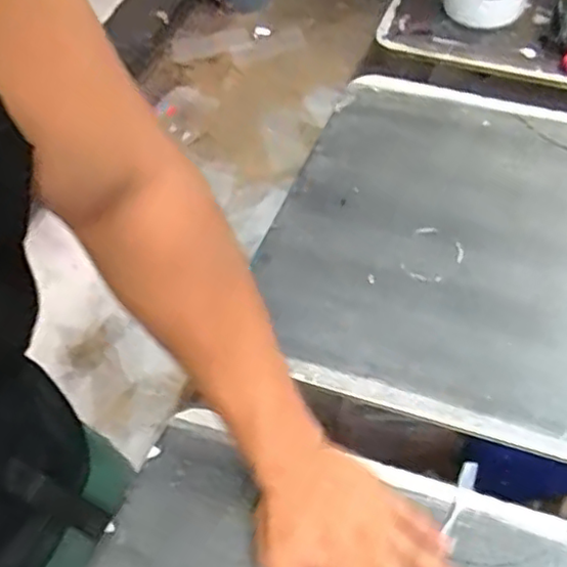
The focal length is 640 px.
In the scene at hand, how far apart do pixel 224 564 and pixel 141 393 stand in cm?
115.5

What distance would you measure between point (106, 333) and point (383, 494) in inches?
50.93

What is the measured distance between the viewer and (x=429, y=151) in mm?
719

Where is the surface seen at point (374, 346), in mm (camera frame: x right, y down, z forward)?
(84, 58, 589)

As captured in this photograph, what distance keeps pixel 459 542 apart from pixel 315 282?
289 millimetres

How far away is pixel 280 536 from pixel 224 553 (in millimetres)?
60

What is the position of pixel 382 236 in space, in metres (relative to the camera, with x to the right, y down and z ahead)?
(0.103, -0.046, 0.673)

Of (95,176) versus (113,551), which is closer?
(95,176)

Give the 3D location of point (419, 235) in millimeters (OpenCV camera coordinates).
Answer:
(140, -47, 666)

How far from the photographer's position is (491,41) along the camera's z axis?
2.682 ft

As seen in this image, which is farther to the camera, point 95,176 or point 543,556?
point 543,556

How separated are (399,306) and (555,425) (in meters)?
0.187

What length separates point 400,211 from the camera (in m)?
0.687

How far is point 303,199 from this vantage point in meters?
0.717

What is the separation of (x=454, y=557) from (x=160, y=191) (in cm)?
33.3

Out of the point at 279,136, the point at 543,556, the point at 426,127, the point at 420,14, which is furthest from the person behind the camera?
the point at 279,136

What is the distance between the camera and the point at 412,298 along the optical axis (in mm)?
622

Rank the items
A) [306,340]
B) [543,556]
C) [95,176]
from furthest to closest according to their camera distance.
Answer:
[306,340] > [543,556] > [95,176]

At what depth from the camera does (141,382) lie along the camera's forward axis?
1.621m

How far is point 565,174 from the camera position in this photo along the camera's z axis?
674 mm

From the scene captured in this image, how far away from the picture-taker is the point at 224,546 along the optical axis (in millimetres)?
498

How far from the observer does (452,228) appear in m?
0.661

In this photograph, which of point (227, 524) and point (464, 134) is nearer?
point (227, 524)
